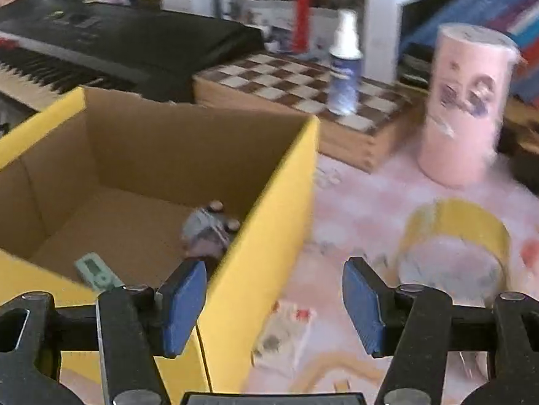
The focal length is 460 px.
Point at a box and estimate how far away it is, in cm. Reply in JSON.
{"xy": [105, 172], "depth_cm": 45.8}
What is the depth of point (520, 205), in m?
0.442
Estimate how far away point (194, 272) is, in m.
0.117
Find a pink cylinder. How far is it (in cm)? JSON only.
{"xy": [474, 61], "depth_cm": 40.2}
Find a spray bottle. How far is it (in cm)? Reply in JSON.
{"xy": [344, 55], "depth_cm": 47.9}
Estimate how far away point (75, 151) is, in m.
0.421
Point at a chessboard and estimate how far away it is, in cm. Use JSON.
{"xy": [361, 139], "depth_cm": 48.6}
